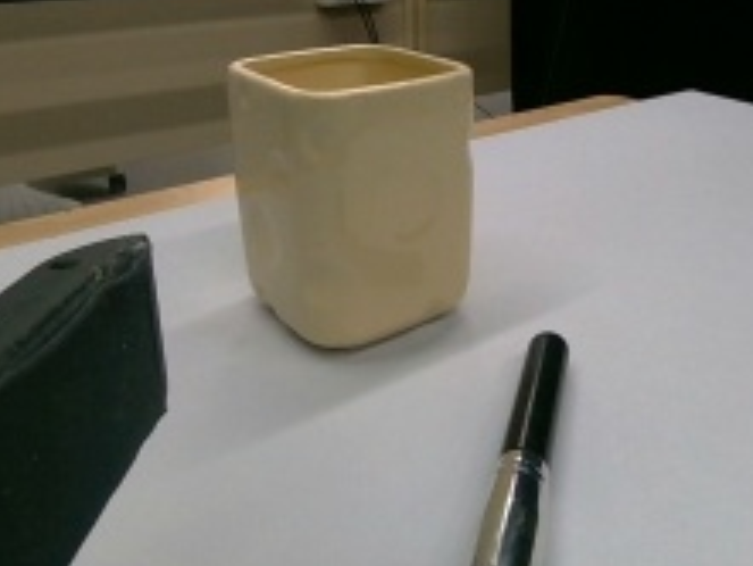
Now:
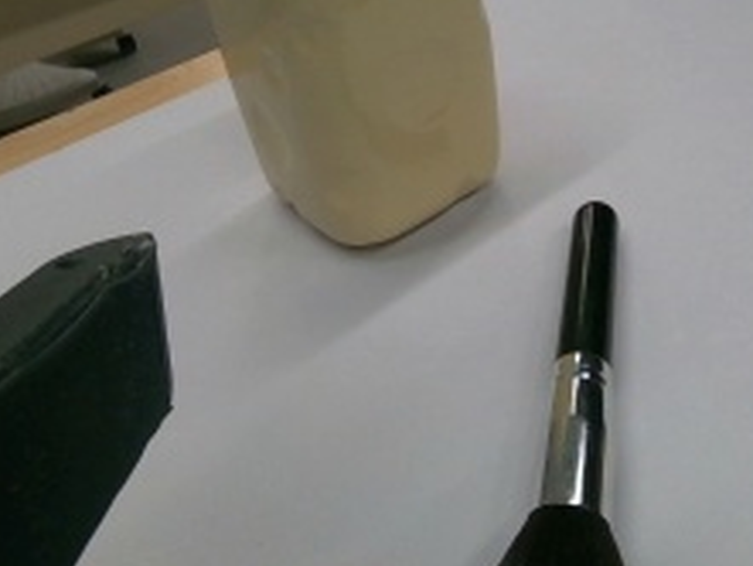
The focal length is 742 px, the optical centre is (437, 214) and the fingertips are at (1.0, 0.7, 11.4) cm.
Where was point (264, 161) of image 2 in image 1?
[251, 265]
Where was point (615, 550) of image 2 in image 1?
out of view
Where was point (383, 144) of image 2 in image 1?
[365, 252]
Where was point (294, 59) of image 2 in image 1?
[301, 163]
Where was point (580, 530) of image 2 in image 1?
out of view
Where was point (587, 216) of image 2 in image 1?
[541, 343]
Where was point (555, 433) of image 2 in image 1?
[490, 517]
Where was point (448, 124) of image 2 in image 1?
[425, 248]
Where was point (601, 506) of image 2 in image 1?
out of view
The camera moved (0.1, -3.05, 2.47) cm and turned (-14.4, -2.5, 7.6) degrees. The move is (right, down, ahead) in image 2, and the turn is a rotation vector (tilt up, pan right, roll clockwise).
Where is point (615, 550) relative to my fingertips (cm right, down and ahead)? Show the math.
Same point in image 1: out of view, so can't triangulate
Depth by eye ≈ 16.5 cm
Right of the camera = (x - centre x) * depth / focal length = (615 - 437) * 16.5 / 742 = 4.0 cm
Down from the camera = (y - centre y) * depth / focal length = (550 - 214) * 16.5 / 742 = 7.5 cm
From the fingertips = (right, down, depth) - fingertips = (4.0, 7.5, 16.5) - (1.0, 0.7, 11.4) = (3.0, 6.8, 5.1) cm
Between the fingers? no
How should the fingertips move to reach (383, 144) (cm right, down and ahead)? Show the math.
Same point in image 1: (365, 252)
Lens distortion: small
With the camera's turn undone = (365, 252) rotated by (14.4, 2.5, -7.6) degrees = (390, 71)
Shift in y = 71 - 144 = -73 px
Pixels from centre = 71 - 214 = -143 px
Depth = (focal length * move down - pixels from centre * move ahead) / shift = (742 * (-3.05) - (-143) * 2.47) / (-73) = (-2263.1 - (-353.21)) / (-73) = -1909.89 / (-73) = 26.2 cm
Right of the camera = (x - centre x) * depth / focal length = (383 - 437) * 26.2 / 742 = -1.9 cm
Down from the camera = (y - centre y) * depth / focal length = (144 - 214) * 26.2 / 742 = -2.5 cm
From the fingertips = (right, down, depth) - fingertips = (-1.9, -2.5, 26.2) - (1.0, 0.7, 11.4) = (-2.9, -3.2, 14.8) cm
Between the fingers? no
